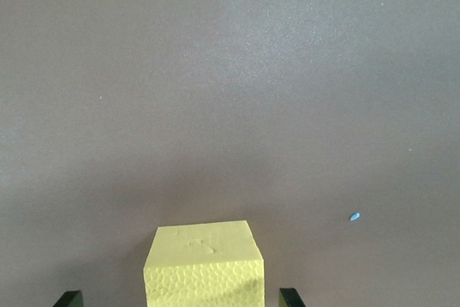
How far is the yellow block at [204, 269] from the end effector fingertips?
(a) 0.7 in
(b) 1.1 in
a
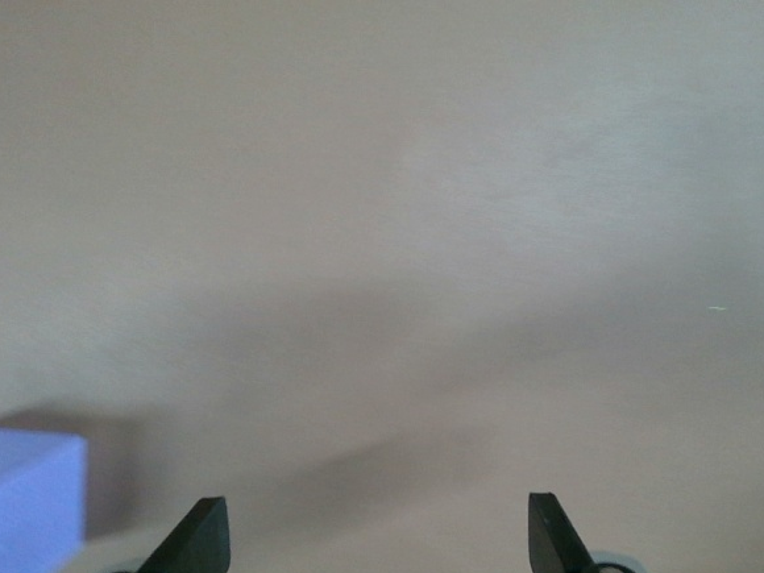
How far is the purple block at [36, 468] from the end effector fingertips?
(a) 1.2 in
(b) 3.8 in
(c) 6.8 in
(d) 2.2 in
c
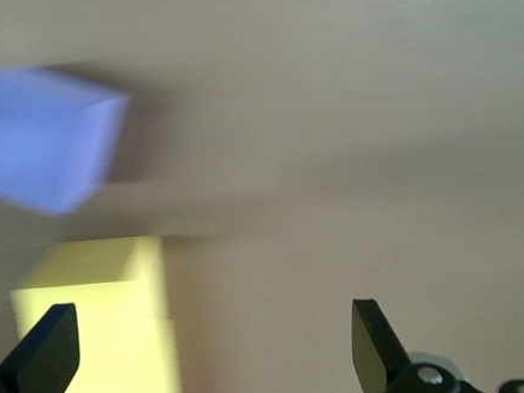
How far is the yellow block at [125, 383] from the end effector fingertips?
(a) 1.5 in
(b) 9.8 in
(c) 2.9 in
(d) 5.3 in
d
